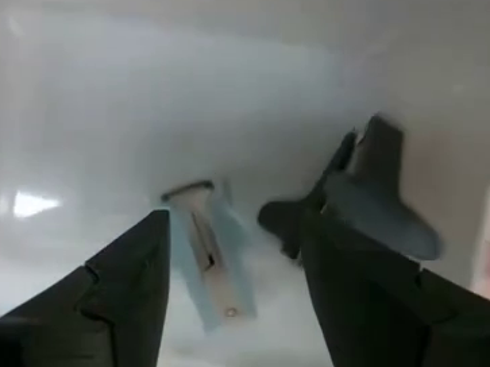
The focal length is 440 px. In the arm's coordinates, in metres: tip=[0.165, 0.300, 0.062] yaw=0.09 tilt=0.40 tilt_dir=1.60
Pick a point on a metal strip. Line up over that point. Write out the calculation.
Metal strip: at (209, 257)
Going straight down, the gripper lands at: (218, 220)
Error right in the image ~ -0.003 m
Error up in the image ~ -0.014 m
Image right, in the arm's axes = (cos(yaw), sin(yaw)) = (cos(0.09), sin(0.09)) = (0.996, 0.090)
Image up, in the arm's axes = (-sin(yaw), cos(yaw)) = (-0.090, 0.996)
Move = error right * image right + error up * image up = -0.003 * (0.996, 0.090) + (-0.014) * (-0.090, 0.996) = (-0.002, -0.014) m
Target = tip + move = (0.165, 0.300) + (-0.002, -0.014) = (0.163, 0.286) m
Distance to move = sqrt((-0.002)**2 + (-0.014)**2) = 0.014 m
Already lined up (within 0.02 m)? 0.014 < 0.02, so yes
